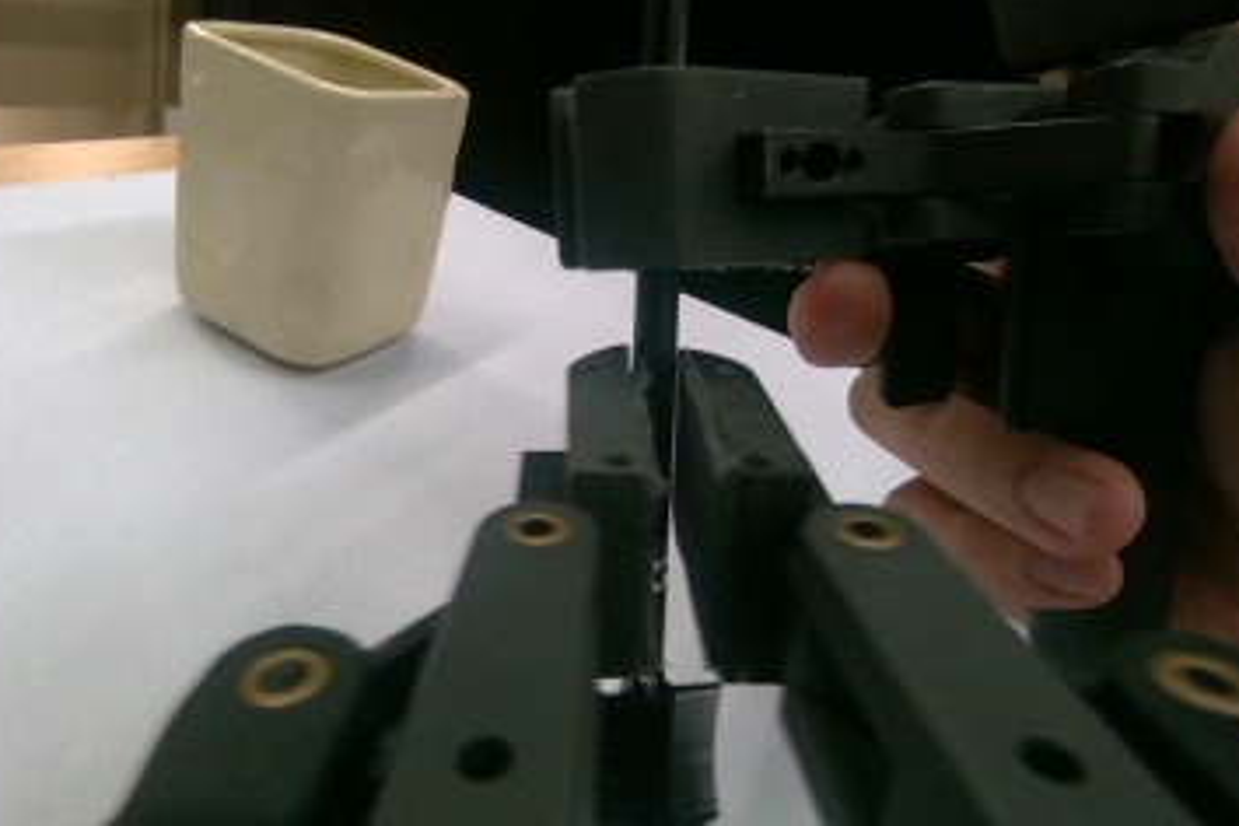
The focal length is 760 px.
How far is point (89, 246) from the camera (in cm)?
32.9
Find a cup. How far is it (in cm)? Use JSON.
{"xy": [313, 194], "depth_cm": 25.5}
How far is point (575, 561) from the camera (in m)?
0.069
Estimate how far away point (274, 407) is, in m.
0.271
